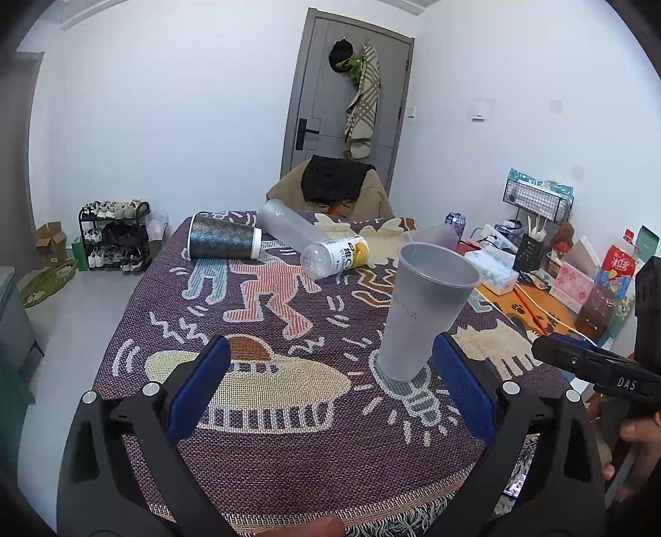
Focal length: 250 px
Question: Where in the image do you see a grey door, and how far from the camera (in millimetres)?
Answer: <347, 95>, 1574 millimeters

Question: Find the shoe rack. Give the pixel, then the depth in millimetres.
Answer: <115, 235>, 1398 millimeters

